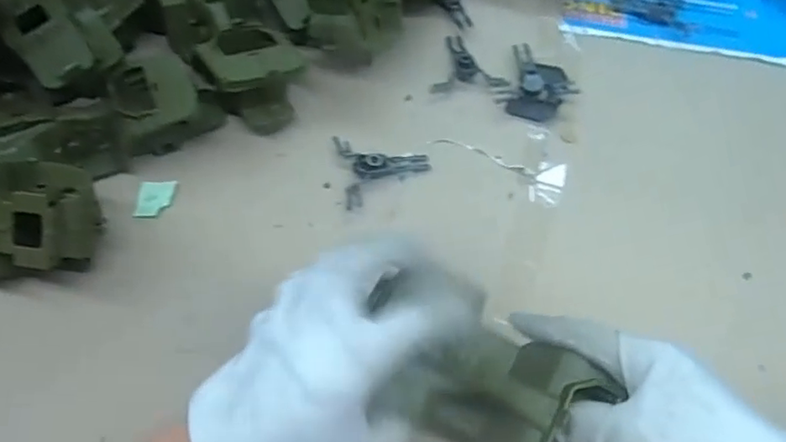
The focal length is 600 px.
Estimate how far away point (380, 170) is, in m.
0.490
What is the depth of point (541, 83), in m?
0.538
